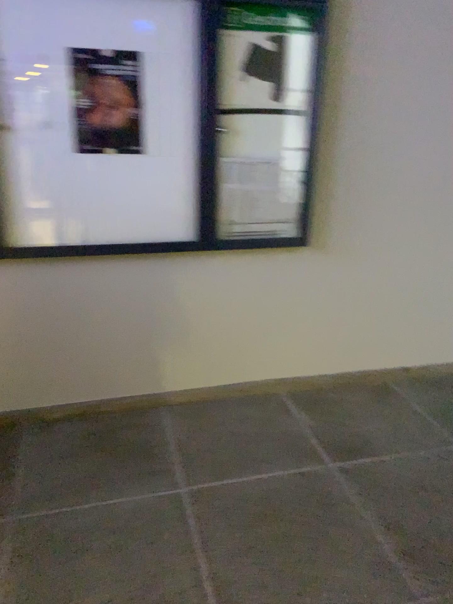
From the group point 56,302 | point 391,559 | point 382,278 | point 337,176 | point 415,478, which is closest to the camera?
point 391,559

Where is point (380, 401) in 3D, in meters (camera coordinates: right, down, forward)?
(0.86, 0.59, 2.79)

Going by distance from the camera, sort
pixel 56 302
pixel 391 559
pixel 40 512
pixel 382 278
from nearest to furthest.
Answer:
pixel 391 559 → pixel 40 512 → pixel 56 302 → pixel 382 278

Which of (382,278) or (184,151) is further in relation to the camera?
(382,278)

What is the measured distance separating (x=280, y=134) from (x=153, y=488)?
5.62 ft

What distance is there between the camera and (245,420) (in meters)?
2.60

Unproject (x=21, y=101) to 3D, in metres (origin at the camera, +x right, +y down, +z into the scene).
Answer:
(-0.85, -0.80, 2.07)

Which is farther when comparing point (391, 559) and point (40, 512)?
point (40, 512)

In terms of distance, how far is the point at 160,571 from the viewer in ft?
5.69

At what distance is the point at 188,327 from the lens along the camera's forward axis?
264 cm

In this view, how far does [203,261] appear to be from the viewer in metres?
2.54

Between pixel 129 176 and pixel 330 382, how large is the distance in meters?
1.63

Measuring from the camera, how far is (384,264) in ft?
9.27

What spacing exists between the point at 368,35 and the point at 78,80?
1365mm

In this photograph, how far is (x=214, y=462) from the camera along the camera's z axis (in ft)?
7.46

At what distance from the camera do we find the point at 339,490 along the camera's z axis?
6.94 feet

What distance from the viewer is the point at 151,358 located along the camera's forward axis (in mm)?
2641

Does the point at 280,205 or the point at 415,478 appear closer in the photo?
the point at 415,478

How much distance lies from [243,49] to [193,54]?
232mm

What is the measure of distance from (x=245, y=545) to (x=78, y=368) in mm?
1213

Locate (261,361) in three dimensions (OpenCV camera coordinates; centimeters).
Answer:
(21, 37, 283)

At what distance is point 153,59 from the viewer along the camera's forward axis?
2.14 m

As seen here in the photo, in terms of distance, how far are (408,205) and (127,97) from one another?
1.58 m
